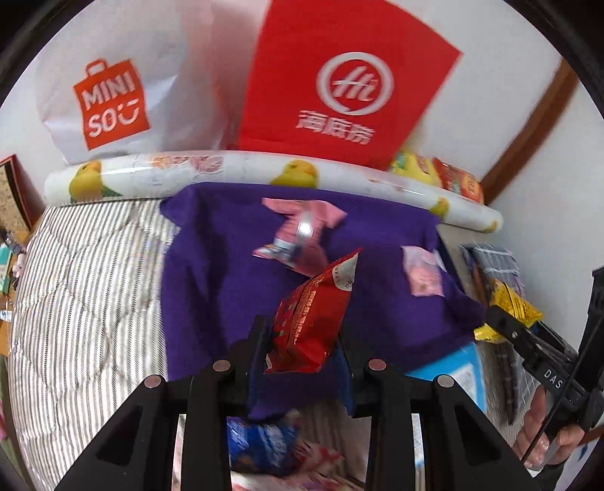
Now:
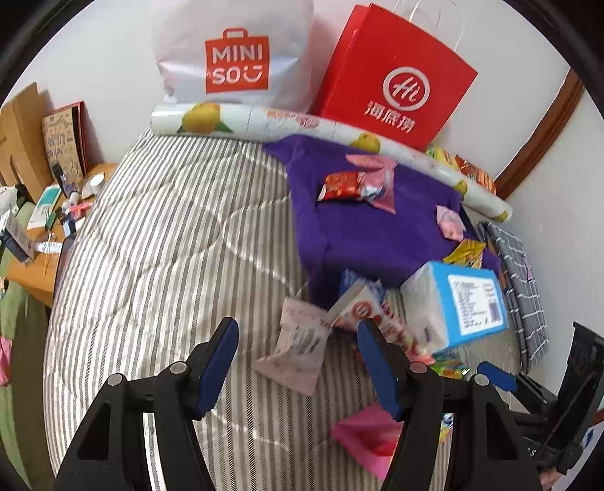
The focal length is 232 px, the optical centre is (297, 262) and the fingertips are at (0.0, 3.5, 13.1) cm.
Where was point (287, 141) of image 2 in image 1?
[182, 195]
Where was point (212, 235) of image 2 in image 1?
[103, 353]
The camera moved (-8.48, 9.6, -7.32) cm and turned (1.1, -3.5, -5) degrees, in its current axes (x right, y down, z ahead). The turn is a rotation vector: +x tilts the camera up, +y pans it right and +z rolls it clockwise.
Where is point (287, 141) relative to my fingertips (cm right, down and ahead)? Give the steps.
Match in image 1: (182, 195)
Lens distortion: too large to triangulate
Estimated depth ≈ 28.9 cm
Right of the camera ≈ -1.4 cm
Down from the camera ≈ -16.7 cm
Offset = (right, down, depth) - fingertips = (-1.4, -16.7, 28.9) - (0.0, 3.5, 13.1) = (-1.4, -20.2, 15.8) cm
Would the fingertips close on that exact spot? no
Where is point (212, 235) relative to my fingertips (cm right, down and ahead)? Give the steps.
Match in image 1: (103, 353)
Lens distortion: too large to triangulate
Estimated depth ≈ 22.1 cm
Right of the camera ≈ -8.6 cm
Down from the camera ≈ -2.7 cm
Offset = (right, down, depth) - fingertips = (-8.6, -2.7, 22.1) - (0.0, 3.5, 13.1) = (-8.6, -6.2, 9.0) cm
Would the fingertips close on that exact spot? no
